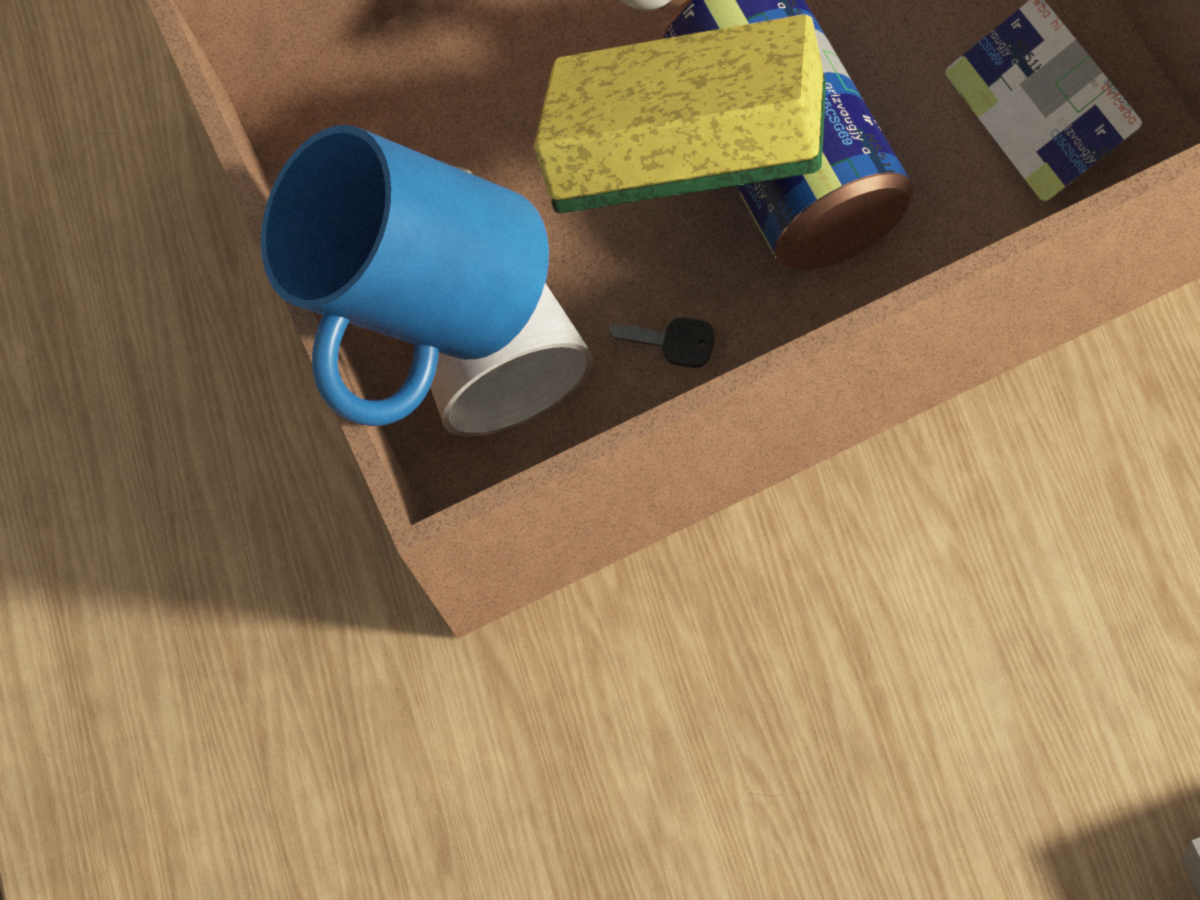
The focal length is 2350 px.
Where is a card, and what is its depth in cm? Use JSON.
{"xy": [1043, 98], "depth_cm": 103.4}
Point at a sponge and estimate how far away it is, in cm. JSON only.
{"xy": [683, 115], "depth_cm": 93.8}
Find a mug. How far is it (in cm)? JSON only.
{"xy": [419, 269], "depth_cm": 88.0}
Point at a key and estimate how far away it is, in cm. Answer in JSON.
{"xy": [674, 340], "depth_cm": 103.2}
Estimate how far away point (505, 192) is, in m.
0.929
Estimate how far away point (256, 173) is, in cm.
101.8
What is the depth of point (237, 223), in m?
1.087
